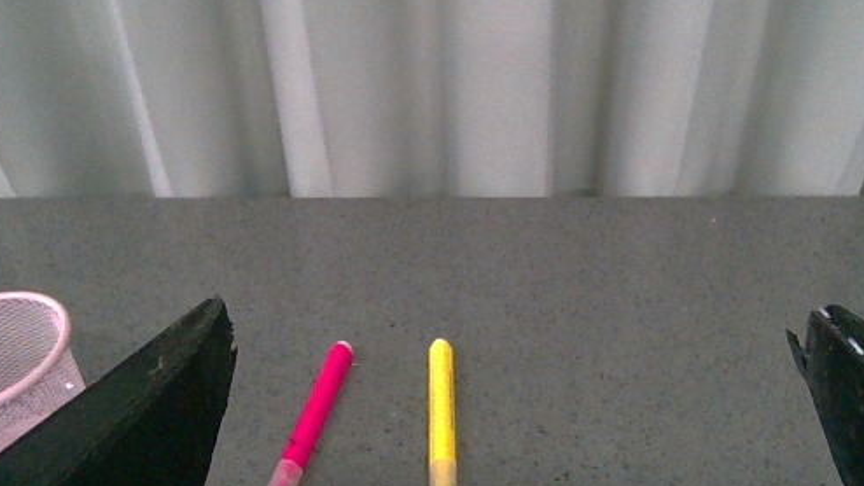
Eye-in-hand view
[request] which direction should the robot hand go, and how much, to face the yellow marker straight on
(Unit: millimeters)
[reply] 14 mm to the left, 264 mm down
[request] how much to nudge the hand left or right for the pink pen
(Unit: millimeters)
[reply] 92 mm to the left
[request] How far forward of the tool tip is the yellow marker, along the tool axis, in millimeters?
[reply] 181 mm
[request] how far do the fingers have to go forward to get to the pink pen
(Unit: millimeters)
[reply] 195 mm
